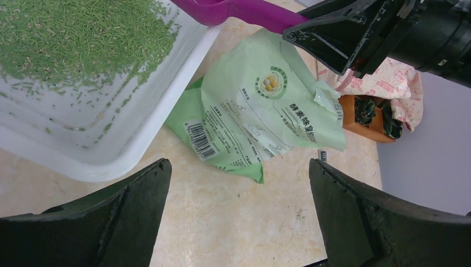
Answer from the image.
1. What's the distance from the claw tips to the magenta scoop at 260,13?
19.7 centimetres from the fingertips.
